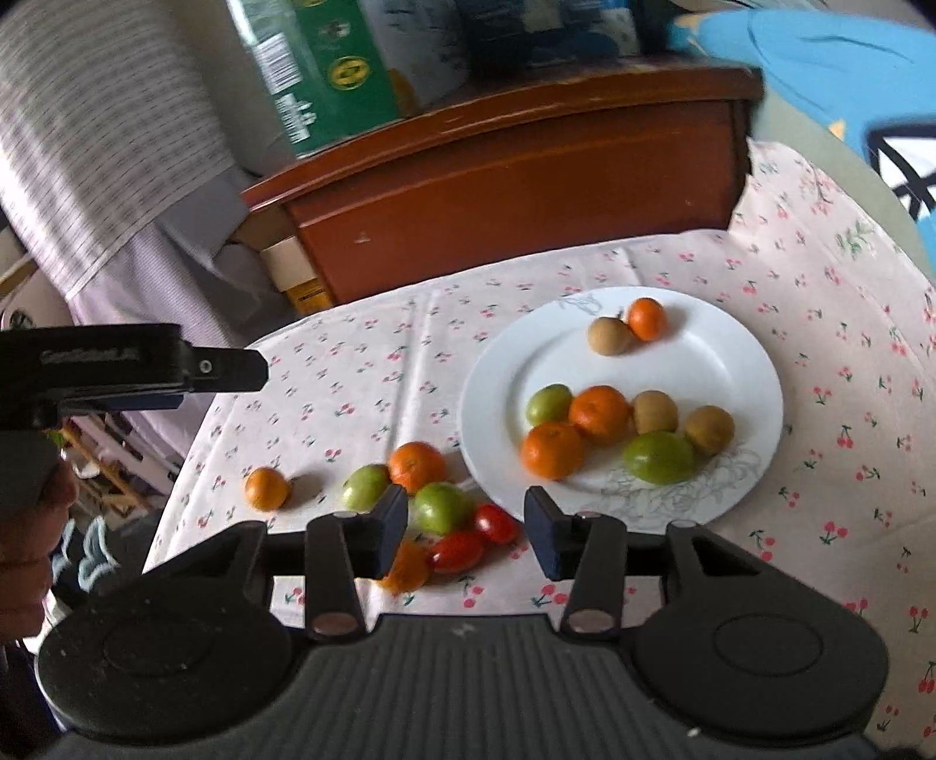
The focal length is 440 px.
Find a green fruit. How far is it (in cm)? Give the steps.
Position in the image: (442, 507)
Opposite edges: (444, 482), (444, 535)
Size in pixels = 535 - 482 = 53 px
Real size ≈ 2.8 cm
Distance from the camera = focal length × real size / size in pixels = 440 × 2.8 / 53 = 23.2 cm
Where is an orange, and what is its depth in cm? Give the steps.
Position in the image: (417, 466)
Opposite edges: (391, 477), (442, 454)
Size in pixels = √((442 - 391)² + (477 - 454)²) = 56 px
Real size ≈ 3.3 cm
Distance from the camera = focal length × real size / size in pixels = 440 × 3.3 / 56 = 25.9 cm
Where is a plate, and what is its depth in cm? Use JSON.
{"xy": [737, 374], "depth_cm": 23.2}
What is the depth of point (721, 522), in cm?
18.5
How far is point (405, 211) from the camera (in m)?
0.377
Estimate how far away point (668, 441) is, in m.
0.199
